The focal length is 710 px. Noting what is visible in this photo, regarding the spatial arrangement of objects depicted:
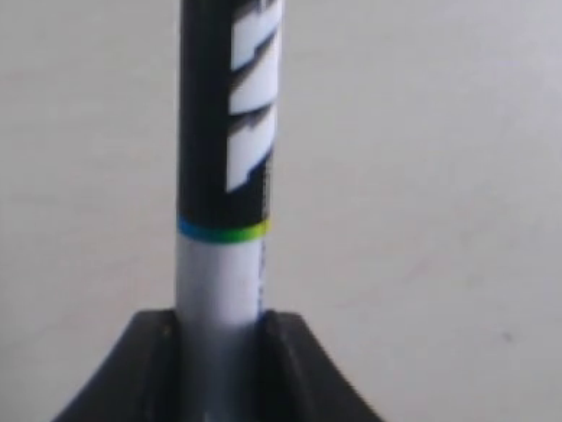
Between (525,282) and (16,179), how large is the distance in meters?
0.127

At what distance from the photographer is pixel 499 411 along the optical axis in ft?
0.644

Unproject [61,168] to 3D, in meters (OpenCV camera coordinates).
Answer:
(-0.045, -0.009, 0.142)

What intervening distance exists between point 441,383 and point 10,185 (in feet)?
0.383

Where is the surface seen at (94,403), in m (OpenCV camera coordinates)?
(-0.022, 0.023, 0.085)

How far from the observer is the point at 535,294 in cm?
19.1

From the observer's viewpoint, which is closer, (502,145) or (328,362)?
(328,362)

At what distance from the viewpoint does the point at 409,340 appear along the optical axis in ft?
0.596

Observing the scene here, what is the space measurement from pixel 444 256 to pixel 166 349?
0.316 ft

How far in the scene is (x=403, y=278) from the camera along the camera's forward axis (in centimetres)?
17.7

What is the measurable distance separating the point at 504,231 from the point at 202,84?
11.5 centimetres

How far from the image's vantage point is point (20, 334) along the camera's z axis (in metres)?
0.148

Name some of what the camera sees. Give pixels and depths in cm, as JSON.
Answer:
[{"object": "marker", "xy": [224, 151], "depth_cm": 9.3}]

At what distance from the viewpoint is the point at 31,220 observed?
143mm

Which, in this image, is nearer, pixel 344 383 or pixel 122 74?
pixel 344 383

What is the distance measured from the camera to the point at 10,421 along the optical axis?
0.152m

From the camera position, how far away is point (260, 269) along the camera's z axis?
0.103 meters

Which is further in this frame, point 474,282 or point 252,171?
point 474,282
